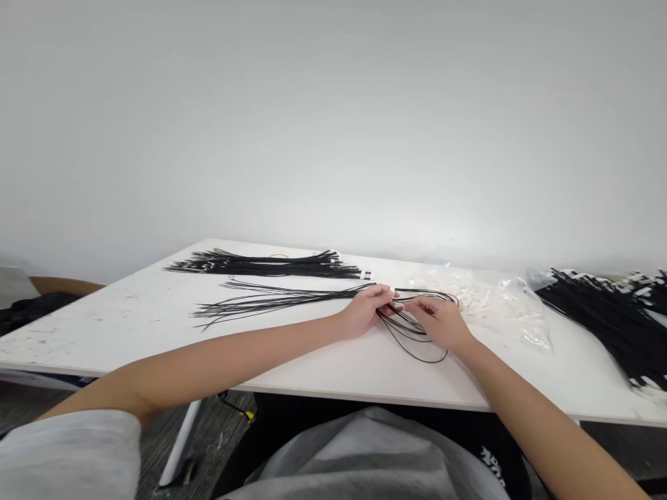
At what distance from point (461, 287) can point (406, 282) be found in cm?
13.0

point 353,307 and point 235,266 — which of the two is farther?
point 235,266

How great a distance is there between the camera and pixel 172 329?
37.0 cm

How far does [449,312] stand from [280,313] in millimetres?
265

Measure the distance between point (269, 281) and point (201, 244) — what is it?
27.7cm

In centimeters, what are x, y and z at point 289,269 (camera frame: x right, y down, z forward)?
(-9.5, 5.8, 52.4)

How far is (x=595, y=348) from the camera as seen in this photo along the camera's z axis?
1.037ft

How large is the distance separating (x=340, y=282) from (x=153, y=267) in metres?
0.39

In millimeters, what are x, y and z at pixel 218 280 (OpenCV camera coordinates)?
(-224, 81, 488)

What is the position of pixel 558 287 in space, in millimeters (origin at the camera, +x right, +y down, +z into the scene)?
(546, 123, 444)

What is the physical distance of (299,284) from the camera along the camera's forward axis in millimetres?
469

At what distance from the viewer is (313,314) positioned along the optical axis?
35.2cm

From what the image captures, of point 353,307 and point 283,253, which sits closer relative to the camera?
point 353,307

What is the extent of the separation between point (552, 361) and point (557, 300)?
0.20 meters

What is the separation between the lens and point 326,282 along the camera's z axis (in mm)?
475

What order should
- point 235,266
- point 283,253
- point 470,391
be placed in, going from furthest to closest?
point 283,253 > point 235,266 > point 470,391

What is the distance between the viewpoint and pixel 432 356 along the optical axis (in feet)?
1.01

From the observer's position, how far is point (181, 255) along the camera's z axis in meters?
0.58

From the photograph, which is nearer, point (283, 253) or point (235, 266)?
point (235, 266)

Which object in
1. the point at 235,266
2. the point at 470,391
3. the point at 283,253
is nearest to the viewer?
the point at 470,391

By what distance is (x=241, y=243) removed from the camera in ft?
2.10

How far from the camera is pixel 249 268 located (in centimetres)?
52.7

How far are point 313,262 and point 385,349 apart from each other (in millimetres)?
300
